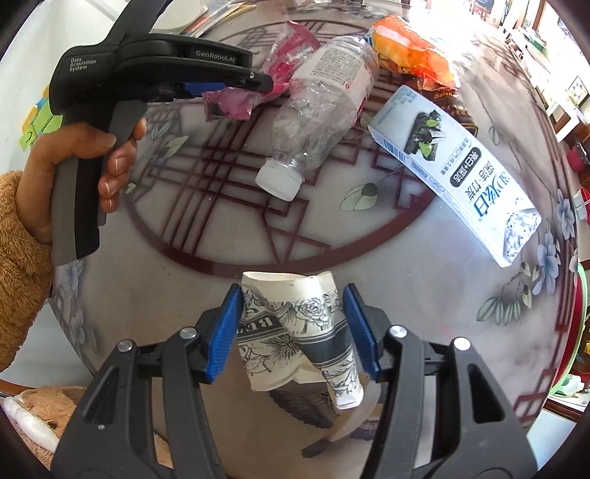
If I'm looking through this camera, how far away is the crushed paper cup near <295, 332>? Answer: 10 cm
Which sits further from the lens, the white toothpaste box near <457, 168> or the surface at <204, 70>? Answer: the white toothpaste box near <457, 168>
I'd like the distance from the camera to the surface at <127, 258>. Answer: 19 cm
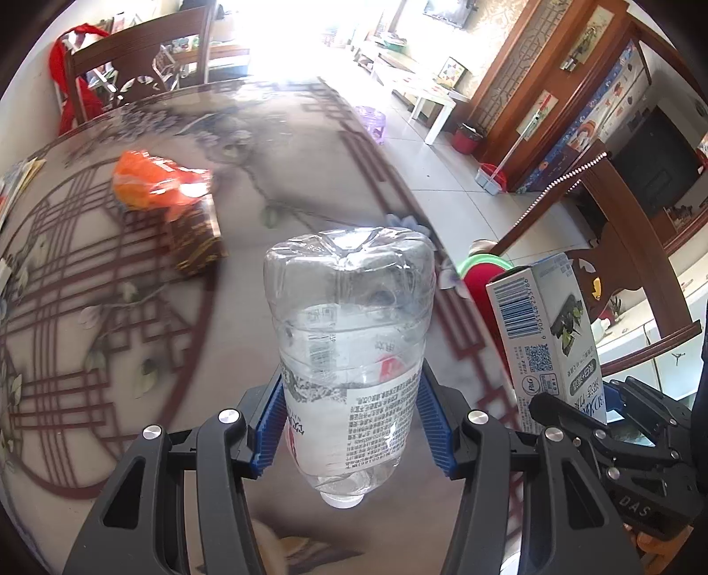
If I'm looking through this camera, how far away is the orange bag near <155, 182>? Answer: 17 cm
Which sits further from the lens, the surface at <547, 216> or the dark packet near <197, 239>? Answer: the surface at <547, 216>
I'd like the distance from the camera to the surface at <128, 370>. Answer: 16 cm
